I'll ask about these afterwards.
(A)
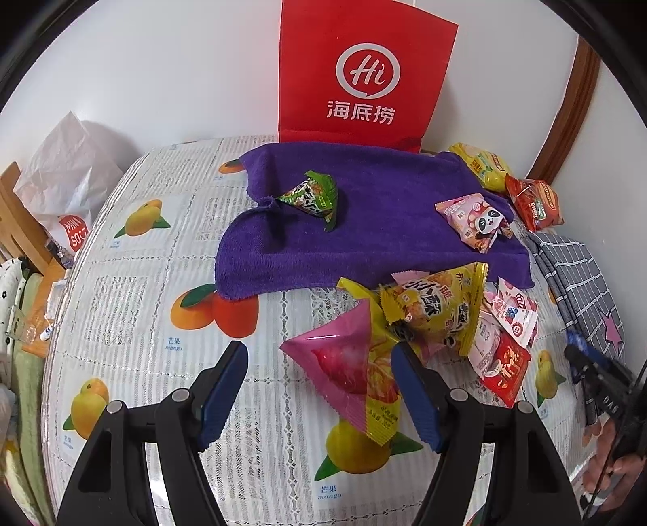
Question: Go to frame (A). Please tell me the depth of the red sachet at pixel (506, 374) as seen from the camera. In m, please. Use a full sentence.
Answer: The red sachet at pixel (506, 374) sits 0.176 metres from the camera.

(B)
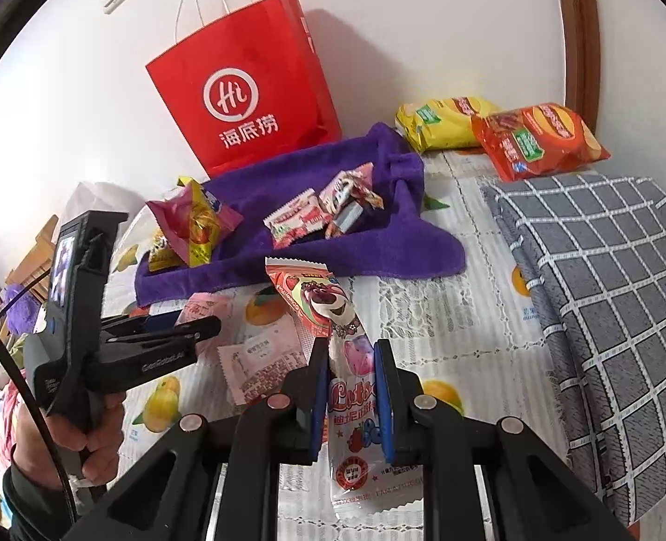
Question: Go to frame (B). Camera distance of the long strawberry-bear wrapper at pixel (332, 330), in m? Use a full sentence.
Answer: Relative to the camera, the long strawberry-bear wrapper at pixel (332, 330) sits at a depth of 0.110 metres.

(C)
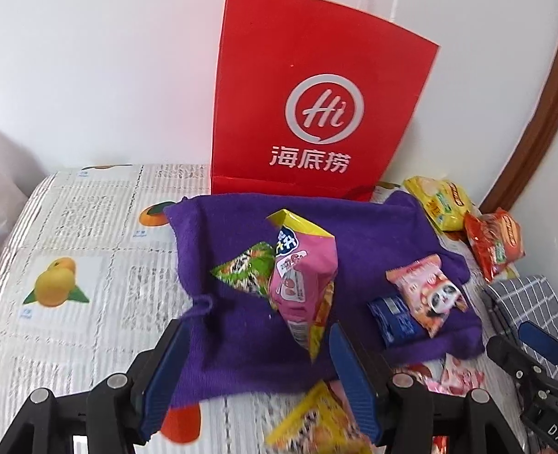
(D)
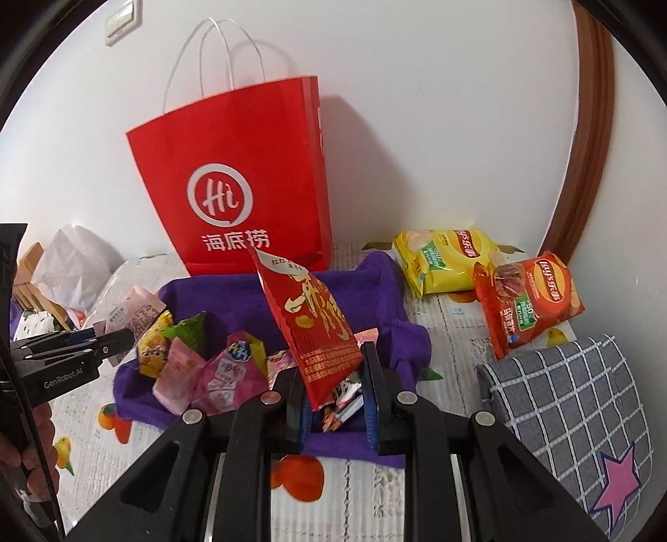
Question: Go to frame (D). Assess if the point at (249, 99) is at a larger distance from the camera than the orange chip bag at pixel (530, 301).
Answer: no

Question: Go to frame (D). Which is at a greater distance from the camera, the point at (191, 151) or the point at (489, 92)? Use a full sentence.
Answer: Of the point at (191, 151) and the point at (489, 92), the one farther from the camera is the point at (489, 92).

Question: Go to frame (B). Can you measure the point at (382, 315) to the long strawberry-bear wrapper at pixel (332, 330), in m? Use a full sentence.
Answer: The estimated distance from the long strawberry-bear wrapper at pixel (332, 330) to the point at (382, 315) is 0.121 metres.

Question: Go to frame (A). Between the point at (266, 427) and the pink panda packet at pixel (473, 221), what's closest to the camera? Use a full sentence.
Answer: Depth-wise, of the point at (266, 427) and the pink panda packet at pixel (473, 221), the nearer is the point at (266, 427).

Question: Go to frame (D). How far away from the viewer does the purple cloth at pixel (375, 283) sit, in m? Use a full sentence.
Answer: The camera is separated from the purple cloth at pixel (375, 283) by 0.322 metres.

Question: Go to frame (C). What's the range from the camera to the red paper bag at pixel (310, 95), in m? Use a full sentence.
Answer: From where the picture was taken, the red paper bag at pixel (310, 95) is about 0.262 metres away.

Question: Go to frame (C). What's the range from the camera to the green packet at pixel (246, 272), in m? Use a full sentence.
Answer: The estimated depth of the green packet at pixel (246, 272) from the camera is 0.273 metres.

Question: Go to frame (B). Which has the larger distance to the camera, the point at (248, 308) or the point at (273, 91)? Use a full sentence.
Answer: As for the point at (248, 308) and the point at (273, 91), the farther away is the point at (273, 91).

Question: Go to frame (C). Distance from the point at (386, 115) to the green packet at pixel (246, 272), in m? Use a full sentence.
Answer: Between the green packet at pixel (246, 272) and the point at (386, 115), the distance is 0.231 metres.

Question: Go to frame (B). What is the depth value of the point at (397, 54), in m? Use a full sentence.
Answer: From where the picture was taken, the point at (397, 54) is about 0.364 metres away.

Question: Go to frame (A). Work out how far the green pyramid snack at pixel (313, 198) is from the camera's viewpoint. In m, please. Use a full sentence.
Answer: The green pyramid snack at pixel (313, 198) has a depth from the camera of 0.239 metres.

